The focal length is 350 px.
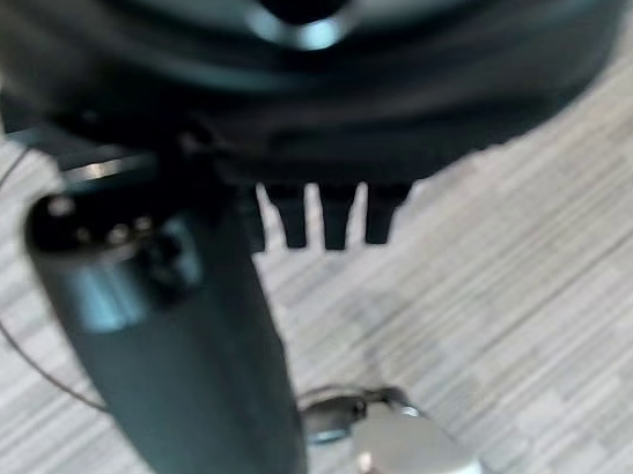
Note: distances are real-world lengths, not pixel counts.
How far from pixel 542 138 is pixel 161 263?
2.533 ft

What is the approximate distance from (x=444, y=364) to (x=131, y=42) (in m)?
0.651

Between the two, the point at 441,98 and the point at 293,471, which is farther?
the point at 293,471

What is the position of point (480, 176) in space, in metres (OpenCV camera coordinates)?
(0.309, -0.114, 0.649)

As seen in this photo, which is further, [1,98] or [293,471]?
[293,471]

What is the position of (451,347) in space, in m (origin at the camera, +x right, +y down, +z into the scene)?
(0.240, 0.196, 0.597)

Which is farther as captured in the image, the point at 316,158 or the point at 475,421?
the point at 475,421

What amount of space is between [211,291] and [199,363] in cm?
1.6

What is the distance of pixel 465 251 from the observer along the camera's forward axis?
62.5 cm

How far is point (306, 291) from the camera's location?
0.632 metres

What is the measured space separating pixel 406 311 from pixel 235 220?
23.15 inches

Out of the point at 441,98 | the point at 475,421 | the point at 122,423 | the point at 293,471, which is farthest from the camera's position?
the point at 475,421

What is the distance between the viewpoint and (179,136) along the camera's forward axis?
5.6cm

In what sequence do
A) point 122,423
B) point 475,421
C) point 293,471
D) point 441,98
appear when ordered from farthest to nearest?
1. point 475,421
2. point 293,471
3. point 122,423
4. point 441,98

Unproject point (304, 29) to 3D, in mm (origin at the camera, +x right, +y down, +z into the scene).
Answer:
(-1, -25, 44)

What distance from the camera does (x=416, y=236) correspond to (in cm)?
63.5

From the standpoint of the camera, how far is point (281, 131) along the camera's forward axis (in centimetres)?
5.2

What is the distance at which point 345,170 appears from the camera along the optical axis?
2.41 inches

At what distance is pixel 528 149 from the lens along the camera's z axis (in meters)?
0.652

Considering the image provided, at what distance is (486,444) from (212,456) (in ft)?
2.054

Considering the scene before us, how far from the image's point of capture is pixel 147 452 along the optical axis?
0.372ft

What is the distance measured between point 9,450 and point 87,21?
0.874 meters

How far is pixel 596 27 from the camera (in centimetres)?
4.6
